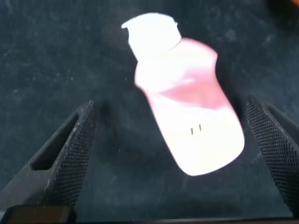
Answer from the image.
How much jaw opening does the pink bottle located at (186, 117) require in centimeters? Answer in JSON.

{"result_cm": 4.4}

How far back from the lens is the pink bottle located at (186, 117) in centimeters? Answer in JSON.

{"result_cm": 12.5}

